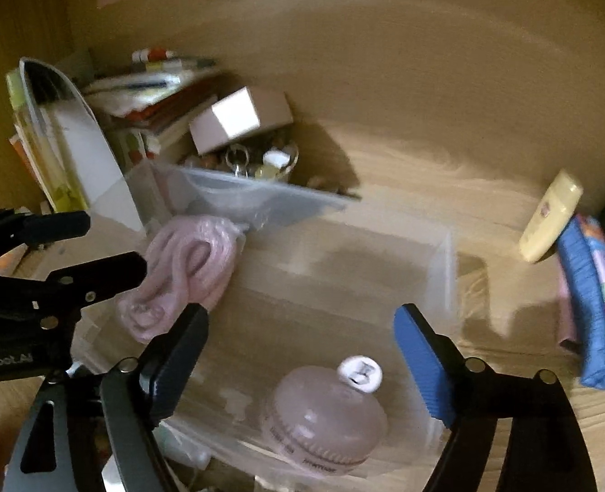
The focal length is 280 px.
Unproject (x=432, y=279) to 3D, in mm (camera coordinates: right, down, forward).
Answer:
(81, 21, 161)

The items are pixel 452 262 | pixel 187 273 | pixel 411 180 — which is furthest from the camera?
pixel 411 180

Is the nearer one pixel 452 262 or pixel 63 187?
pixel 452 262

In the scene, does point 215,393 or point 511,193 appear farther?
point 511,193

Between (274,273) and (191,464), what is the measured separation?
15.6cm

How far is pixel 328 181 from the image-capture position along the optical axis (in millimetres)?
287

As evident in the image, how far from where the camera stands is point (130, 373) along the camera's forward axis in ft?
0.217

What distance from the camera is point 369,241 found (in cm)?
18.6

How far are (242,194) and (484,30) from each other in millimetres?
238

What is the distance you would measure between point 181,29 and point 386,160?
255mm

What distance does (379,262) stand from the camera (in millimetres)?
198

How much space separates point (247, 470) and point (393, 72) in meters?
0.307

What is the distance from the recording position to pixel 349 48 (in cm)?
19.0

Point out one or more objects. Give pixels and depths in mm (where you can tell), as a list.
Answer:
- rope (186, 270)
- cream bottle (550, 224)
- bin (440, 260): 152 mm
- pink round macaron-shaped case (322, 422)

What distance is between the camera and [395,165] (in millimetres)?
258

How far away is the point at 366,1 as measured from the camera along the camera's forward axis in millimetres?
154

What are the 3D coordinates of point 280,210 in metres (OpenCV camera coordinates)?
(-0.015, -0.025, 0.195)

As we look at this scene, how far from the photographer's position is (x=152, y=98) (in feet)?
0.545
